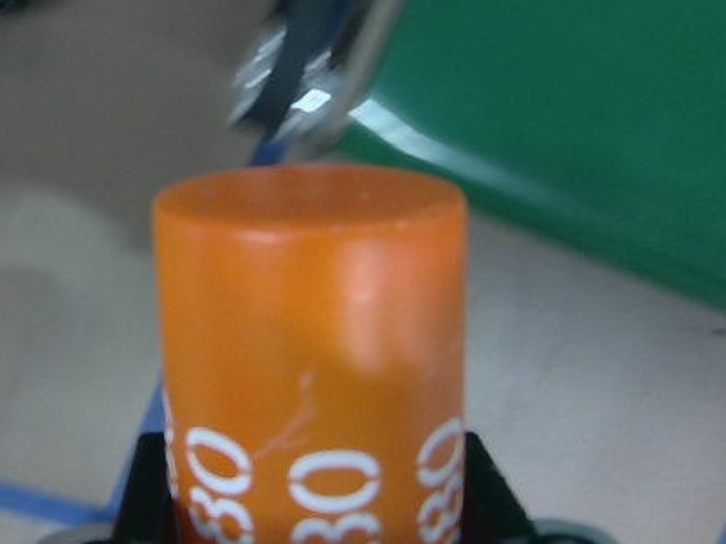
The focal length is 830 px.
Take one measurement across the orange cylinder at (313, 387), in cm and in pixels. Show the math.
Physical span ≈ 4.3 cm
Opposite edges: (166, 387), (462, 387)
Span in pixels = 462 - 166 = 296 px
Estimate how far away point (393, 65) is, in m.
0.211
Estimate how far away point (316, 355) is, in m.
0.107
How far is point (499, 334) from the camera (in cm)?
30.6
